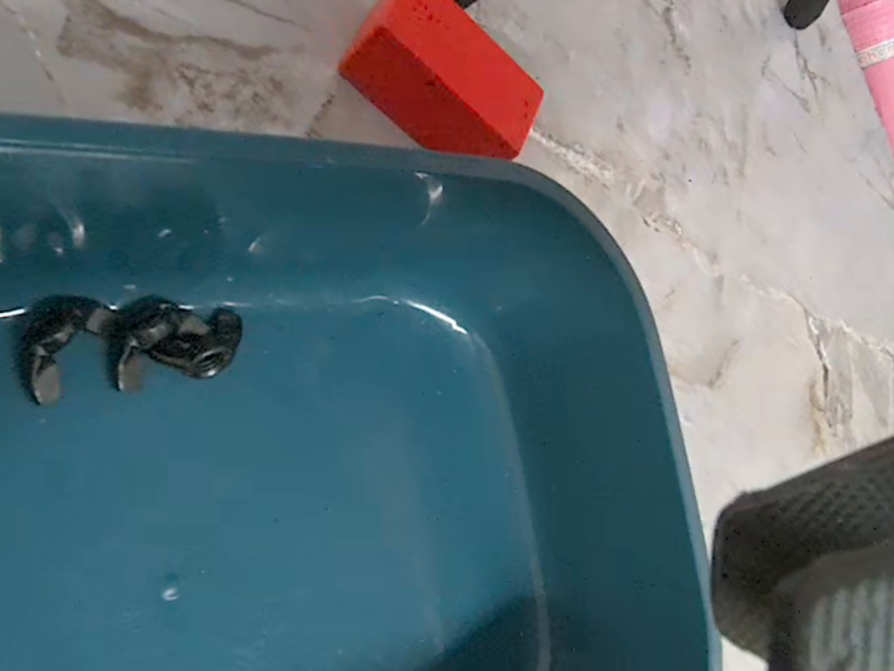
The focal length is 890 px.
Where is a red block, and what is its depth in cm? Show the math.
Pixel: (430, 66)
Edge pixels: (371, 12), (520, 148)
Apparent size = √((520 − 371)² + (148 − 12)²) = 202 px
Actual size ≈ 5.7 cm
Depth = focal length × actual size ÷ apparent size = 890 × 5.7 ÷ 202 = 25.1 cm
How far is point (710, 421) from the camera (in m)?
0.353
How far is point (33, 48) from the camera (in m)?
0.221
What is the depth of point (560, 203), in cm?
23.2
